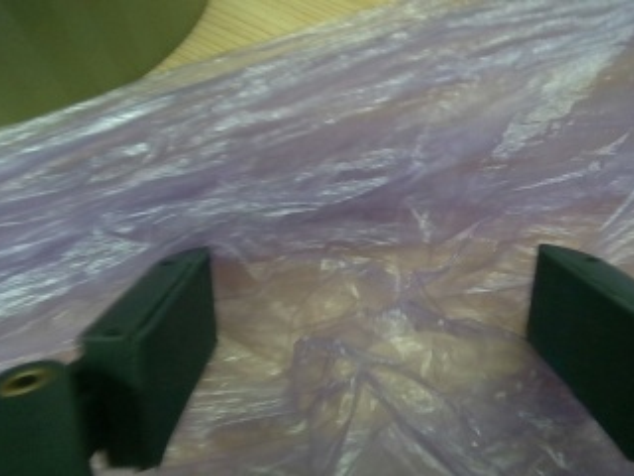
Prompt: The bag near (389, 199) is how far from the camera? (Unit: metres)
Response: Roughly 0.13 metres from the viewpoint.

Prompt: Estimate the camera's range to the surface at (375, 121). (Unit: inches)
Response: That's 6 inches.

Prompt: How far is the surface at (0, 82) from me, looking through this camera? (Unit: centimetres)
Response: Close to 12 centimetres.

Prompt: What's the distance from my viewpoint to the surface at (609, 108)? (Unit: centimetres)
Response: Roughly 15 centimetres from the viewpoint.

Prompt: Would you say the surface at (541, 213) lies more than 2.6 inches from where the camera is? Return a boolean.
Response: True

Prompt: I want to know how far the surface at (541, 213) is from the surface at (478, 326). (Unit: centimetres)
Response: Around 4 centimetres.

